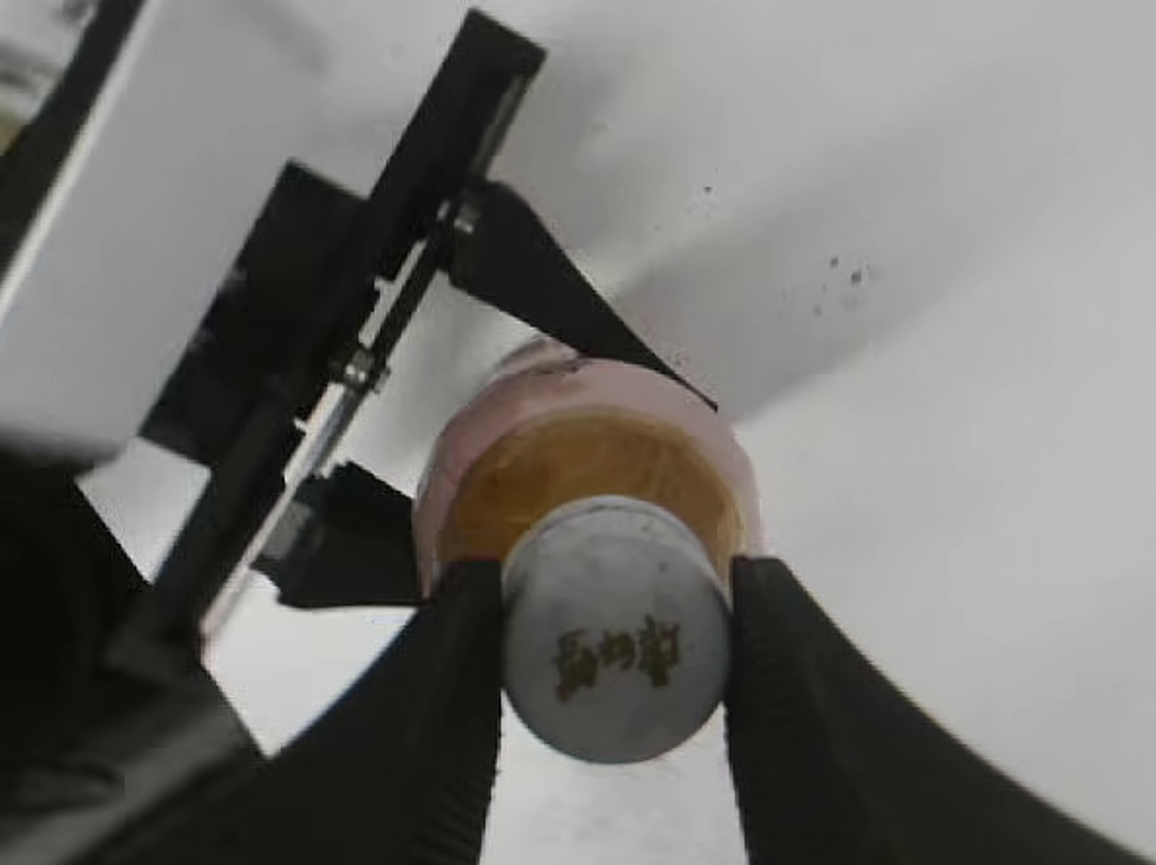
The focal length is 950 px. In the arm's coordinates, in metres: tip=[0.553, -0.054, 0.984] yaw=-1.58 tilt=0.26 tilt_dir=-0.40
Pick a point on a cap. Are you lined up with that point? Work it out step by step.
Cap: pixel (615, 653)
Going straight down, the gripper lands at: (619, 631)
Error right in the image ≈ -0.002 m
Error up in the image ≈ 0.002 m
Image right, in the arm's axes = (cos(yaw), sin(yaw)) = (cos(-1.58), sin(-1.58)) = (-0.009, -1.000)
Image up, in the arm's axes = (-sin(yaw), cos(yaw)) = (1.000, -0.009)
Move = error right × image right + error up × image up = -0.002 × (-0.009, -1.000) + 0.002 × (1.000, -0.009) = (0.002, 0.002) m
New position = tip + move = (0.553, -0.054) + (0.002, 0.002) = (0.555, -0.052) m
Distance to move = √(0.002² + 0.002²) = 0.003 m
Lined up (within 0.02 m)? 0.003 < 0.02, so yes
